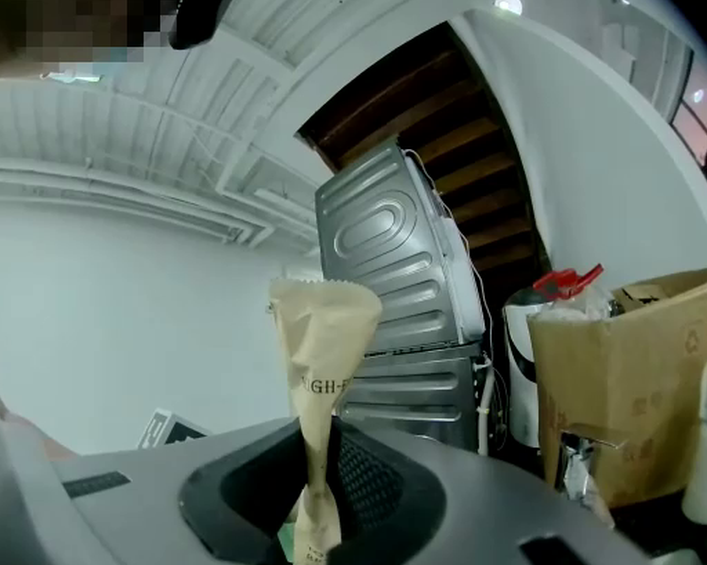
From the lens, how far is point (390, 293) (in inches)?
27.25

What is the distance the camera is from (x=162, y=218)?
135.7 centimetres

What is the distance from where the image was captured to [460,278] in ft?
2.01

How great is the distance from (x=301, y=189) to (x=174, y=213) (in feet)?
4.00

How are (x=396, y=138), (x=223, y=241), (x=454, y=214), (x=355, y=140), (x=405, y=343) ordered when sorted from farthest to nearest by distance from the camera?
(x=223, y=241)
(x=454, y=214)
(x=355, y=140)
(x=396, y=138)
(x=405, y=343)

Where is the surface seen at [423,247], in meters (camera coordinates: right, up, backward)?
(0.219, 0.110, -0.656)

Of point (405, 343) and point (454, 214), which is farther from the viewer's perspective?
point (454, 214)

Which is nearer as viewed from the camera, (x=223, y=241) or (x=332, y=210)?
(x=332, y=210)

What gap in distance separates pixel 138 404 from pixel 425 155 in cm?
285.0

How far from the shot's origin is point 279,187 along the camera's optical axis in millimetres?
1861

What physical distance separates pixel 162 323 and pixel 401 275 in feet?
6.07

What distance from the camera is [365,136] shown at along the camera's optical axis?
1443 mm

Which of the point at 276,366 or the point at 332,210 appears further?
the point at 276,366

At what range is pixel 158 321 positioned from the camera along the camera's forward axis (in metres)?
1.25

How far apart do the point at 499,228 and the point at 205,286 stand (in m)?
2.71

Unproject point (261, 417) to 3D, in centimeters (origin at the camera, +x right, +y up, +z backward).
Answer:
(-89.9, -135.4, -169.3)

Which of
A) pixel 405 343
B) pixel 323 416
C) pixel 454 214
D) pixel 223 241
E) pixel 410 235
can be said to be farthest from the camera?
pixel 223 241

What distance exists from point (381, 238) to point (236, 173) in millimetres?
1425

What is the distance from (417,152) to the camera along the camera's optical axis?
1.44 metres

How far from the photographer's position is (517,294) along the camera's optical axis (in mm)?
1121

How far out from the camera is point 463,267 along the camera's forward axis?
634 mm

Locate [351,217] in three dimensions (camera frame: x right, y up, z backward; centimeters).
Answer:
(-0.5, 26.5, -84.6)

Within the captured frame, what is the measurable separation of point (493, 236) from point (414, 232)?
1.47 m
